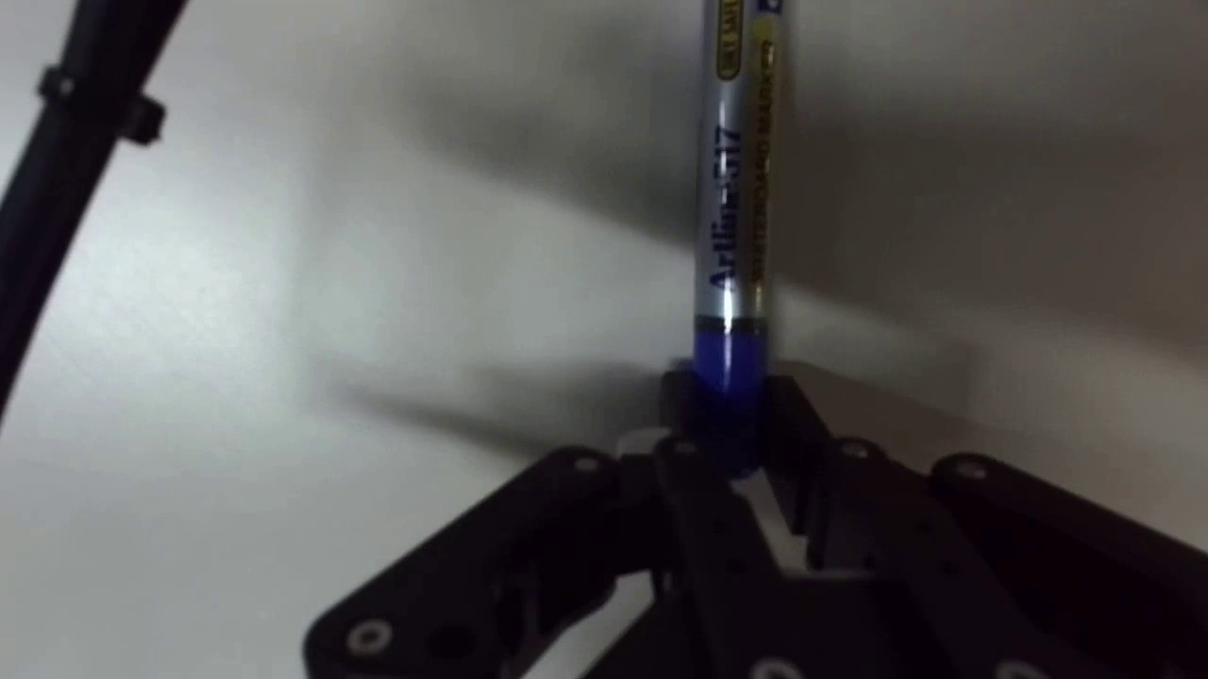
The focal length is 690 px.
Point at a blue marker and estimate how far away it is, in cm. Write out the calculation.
Pixel: (723, 180)
Edge pixels: (697, 235), (766, 238)
Apparent size = √((766 - 697)² + (238 - 235)²) = 69 px
True size ≈ 1.6 cm
Distance from the camera = focal length × true size / apparent size = 690 × 1.6 / 69 = 16.0 cm
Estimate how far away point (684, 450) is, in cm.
12.6
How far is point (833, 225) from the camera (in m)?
0.183
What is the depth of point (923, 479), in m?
0.124
